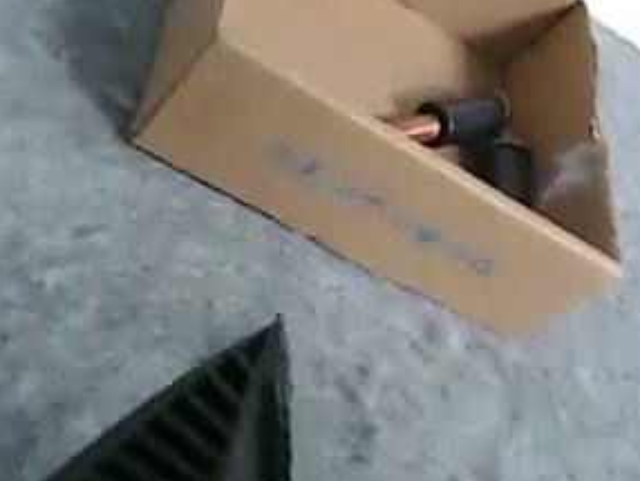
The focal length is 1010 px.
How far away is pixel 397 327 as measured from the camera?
319 millimetres

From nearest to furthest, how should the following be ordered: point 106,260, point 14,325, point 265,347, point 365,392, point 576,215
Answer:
point 265,347 → point 14,325 → point 106,260 → point 365,392 → point 576,215

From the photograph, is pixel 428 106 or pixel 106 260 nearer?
pixel 106 260

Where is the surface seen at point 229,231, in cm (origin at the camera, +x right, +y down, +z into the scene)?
(-2.7, -0.3, 30.0)

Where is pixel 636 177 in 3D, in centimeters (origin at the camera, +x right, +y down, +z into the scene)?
(14.7, -2.9, 46.3)

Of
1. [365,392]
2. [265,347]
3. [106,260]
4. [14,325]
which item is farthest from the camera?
[365,392]

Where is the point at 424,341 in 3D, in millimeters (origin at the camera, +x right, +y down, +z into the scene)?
(33, 32, 324)

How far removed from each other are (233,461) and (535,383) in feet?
0.821

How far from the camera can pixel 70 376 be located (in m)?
0.246

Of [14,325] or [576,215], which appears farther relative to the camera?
[576,215]

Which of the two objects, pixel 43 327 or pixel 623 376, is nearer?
pixel 43 327

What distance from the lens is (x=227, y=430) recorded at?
114 millimetres

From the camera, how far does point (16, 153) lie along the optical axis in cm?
27.1

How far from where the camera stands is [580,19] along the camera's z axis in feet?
1.330

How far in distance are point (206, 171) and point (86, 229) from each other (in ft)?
0.141

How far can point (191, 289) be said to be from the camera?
0.281 m

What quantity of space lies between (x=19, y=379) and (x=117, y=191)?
2.59 inches

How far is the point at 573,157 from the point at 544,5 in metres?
0.088

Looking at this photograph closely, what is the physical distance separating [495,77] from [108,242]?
0.221m

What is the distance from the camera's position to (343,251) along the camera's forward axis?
1.050 ft

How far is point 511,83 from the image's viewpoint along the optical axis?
0.428 m

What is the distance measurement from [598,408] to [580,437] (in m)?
0.019

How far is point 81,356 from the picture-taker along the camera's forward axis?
251 millimetres
